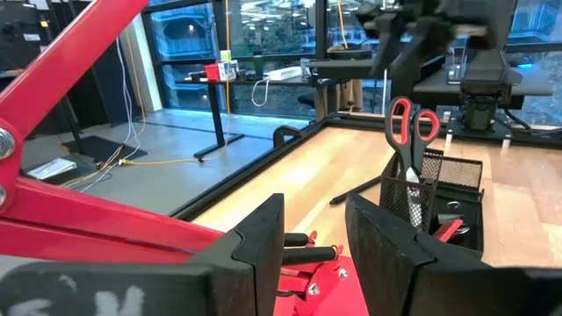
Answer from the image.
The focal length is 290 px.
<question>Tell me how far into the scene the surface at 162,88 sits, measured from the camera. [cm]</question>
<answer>440</answer>
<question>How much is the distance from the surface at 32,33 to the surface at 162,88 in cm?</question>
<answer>164</answer>
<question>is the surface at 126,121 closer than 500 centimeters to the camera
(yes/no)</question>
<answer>Yes</answer>
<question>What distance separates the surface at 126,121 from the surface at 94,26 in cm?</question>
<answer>446</answer>
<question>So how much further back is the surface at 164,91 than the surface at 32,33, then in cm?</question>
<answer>144</answer>
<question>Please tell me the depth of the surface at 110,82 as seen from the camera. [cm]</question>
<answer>366</answer>
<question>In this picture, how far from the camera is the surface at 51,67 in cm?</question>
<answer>8</answer>
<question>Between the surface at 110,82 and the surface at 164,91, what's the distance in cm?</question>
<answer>86</answer>
